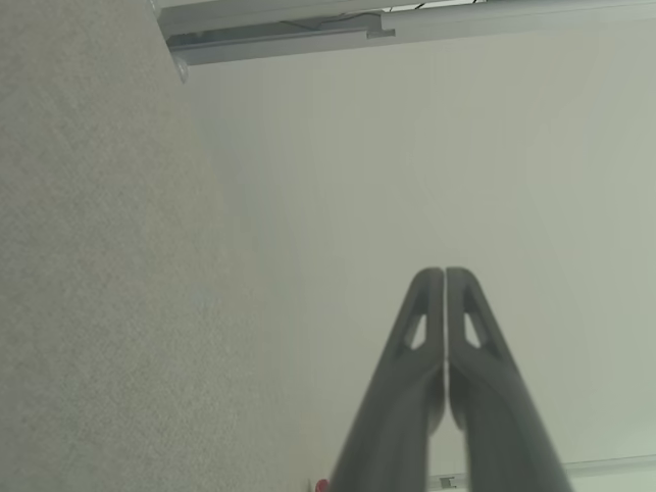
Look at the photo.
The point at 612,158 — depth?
The distance from the camera to the point at 612,158 is 642 millimetres.
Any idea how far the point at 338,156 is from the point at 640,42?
The segment joining the point at 338,156 and the point at 640,42 has a length of 420 millimetres.
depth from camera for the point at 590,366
The camera is separated from the point at 590,366 by 893 millimetres.
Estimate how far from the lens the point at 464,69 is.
The camera sees the point at 464,69 at a depth of 612 millimetres.
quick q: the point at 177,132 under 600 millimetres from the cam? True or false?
true
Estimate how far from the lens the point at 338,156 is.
The range from the camera to the point at 338,156 is 708 millimetres.
